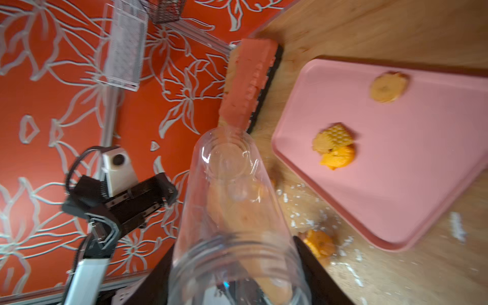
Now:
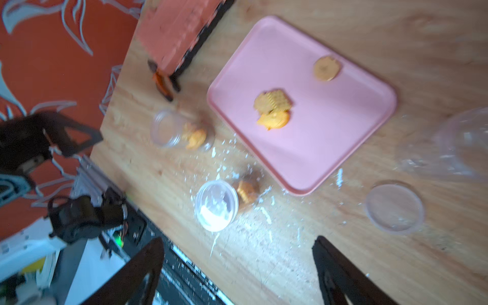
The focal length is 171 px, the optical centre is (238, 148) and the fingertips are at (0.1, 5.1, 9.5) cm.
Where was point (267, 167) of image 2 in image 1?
[340, 213]
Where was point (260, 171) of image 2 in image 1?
[335, 217]
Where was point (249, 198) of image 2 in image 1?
[321, 251]
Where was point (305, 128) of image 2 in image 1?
[380, 162]
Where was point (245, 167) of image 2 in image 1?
[318, 213]
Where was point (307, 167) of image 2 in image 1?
[397, 212]
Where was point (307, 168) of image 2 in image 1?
[397, 212]
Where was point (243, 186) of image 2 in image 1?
[313, 237]
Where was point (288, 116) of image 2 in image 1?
[353, 151]
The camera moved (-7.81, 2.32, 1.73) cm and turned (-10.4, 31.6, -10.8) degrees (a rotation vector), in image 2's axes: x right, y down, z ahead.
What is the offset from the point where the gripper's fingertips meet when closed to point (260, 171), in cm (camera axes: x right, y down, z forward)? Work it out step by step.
Match in image 1: (335, 217)
Lens distortion: small
With the camera's turn undone = (335, 217) rotated by (10.4, -31.6, 10.8) degrees = (221, 183)
Shift in x = 221 - 260 = -39 px
Pixels from centre = 221 - 238 = -17 px
Depth = (focal length × move right - pixels from centre × move ahead) / shift = (171 × (-7.81) - (-17) × 1.73) / (-39) = (-1335.51 - (-29.41)) / (-39) = -1306.1 / (-39) = 33.5 cm
Right of the camera ≈ 4.2 cm
Down from the camera ≈ 4.1 cm
Offset = (right, down, depth) - fingertips = (4.2, 4.1, 33.5) - (0.1, 5.1, 9.5) = (4.1, -1.0, 24.0) cm
Between the fingers? no
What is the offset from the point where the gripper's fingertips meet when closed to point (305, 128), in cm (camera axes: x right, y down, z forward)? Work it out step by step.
Match in image 1: (380, 162)
Lens distortion: small
With the camera's turn undone = (380, 162) rotated by (10.4, -31.6, 10.8) degrees = (261, 143)
Shift in x = 261 - 305 = -44 px
Pixels from centre = 261 - 238 = 23 px
Depth = (focal length × move right - pixels from centre × move ahead) / shift = (171 × (-7.81) - 23 × 1.73) / (-44) = (-1335.51 - 39.79) / (-44) = -1375.3 / (-44) = 31.3 cm
Right of the camera ≈ 12.2 cm
Down from the camera ≈ -3.4 cm
Offset = (right, down, depth) - fingertips = (12.2, -3.4, 31.3) - (0.1, 5.1, 9.5) = (12.1, -8.5, 21.8) cm
Between the fingers? no
